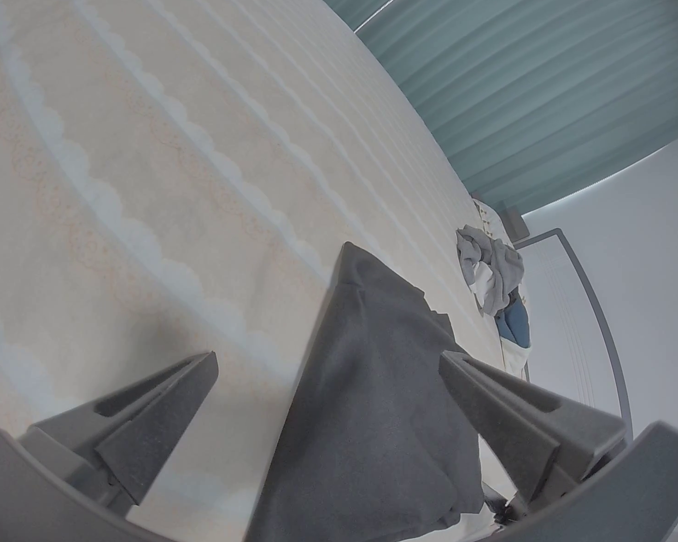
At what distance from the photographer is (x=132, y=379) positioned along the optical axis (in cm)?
7.6

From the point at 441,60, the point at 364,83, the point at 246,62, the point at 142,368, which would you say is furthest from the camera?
the point at 441,60

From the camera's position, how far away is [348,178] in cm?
24.7

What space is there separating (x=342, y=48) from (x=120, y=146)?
0.675 metres

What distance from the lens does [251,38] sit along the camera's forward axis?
0.632ft

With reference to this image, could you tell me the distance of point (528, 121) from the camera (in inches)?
42.05

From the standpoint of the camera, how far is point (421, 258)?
13.04 inches

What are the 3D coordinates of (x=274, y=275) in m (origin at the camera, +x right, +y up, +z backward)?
(-0.041, -0.003, -0.148)

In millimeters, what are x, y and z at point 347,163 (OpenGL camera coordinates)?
(11, 123, -258)

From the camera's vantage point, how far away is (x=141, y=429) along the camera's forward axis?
1.78 inches

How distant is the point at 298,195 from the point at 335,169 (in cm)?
7.2

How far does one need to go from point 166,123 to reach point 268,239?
0.339 feet

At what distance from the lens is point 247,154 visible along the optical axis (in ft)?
0.512

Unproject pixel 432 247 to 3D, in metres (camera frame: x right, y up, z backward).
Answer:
(0.156, 0.037, -0.385)

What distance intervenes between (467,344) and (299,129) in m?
0.421

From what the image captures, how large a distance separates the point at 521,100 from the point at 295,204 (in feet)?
5.488

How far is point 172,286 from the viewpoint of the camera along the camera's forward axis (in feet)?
0.329

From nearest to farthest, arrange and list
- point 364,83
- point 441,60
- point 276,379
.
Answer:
point 276,379 → point 364,83 → point 441,60

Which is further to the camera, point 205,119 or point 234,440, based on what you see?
point 205,119

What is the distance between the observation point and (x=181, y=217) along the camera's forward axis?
0.365 feet

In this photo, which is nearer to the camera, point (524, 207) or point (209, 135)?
point (209, 135)

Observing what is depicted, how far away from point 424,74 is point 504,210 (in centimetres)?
114.1
